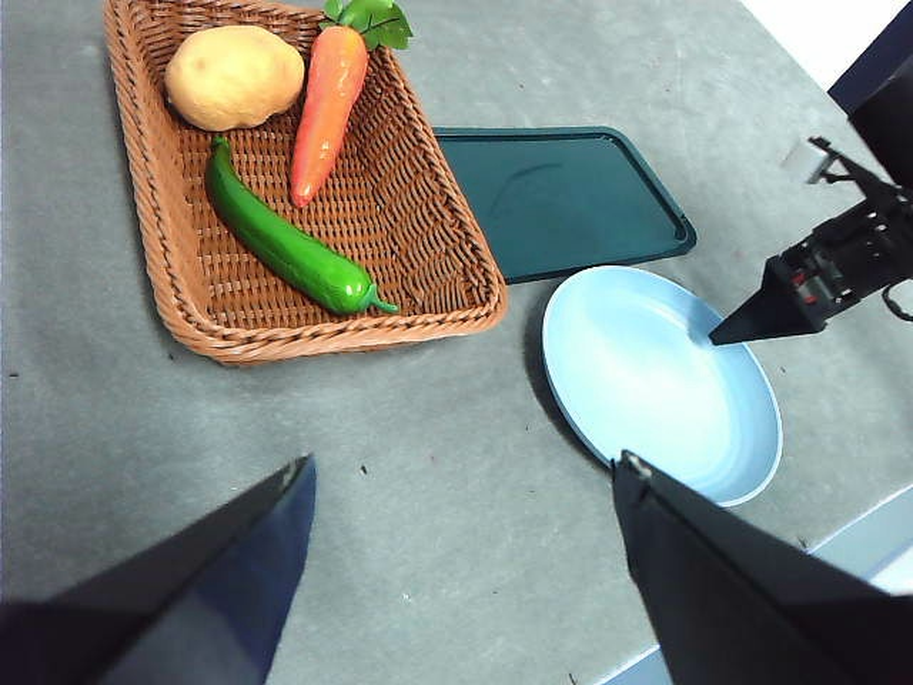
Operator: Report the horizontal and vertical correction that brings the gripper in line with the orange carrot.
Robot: Left 94 mm / up 67 mm
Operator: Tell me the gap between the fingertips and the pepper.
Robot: 288 mm
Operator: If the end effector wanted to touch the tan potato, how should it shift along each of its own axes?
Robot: Left 146 mm / up 84 mm / forward 334 mm
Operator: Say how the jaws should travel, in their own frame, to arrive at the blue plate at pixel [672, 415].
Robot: Right 149 mm / down 145 mm / forward 321 mm
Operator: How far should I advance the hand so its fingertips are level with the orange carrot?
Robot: 358 mm
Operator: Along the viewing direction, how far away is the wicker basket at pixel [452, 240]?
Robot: 415 mm
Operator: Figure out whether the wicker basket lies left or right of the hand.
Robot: Left
